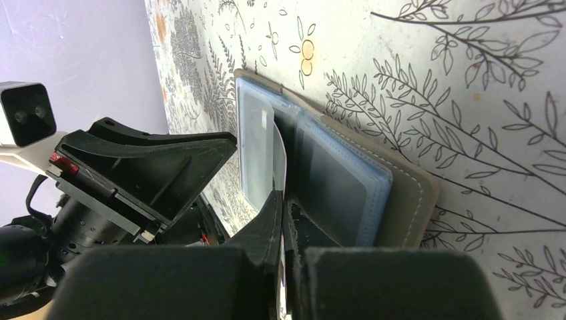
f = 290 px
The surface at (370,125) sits 110 mm from the camera.
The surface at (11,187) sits 566 mm from the camera.
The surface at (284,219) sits 105 mm from the camera.
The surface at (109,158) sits 205 mm from the camera.
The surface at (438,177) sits 91 mm from the camera.
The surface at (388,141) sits 104 mm from the camera.
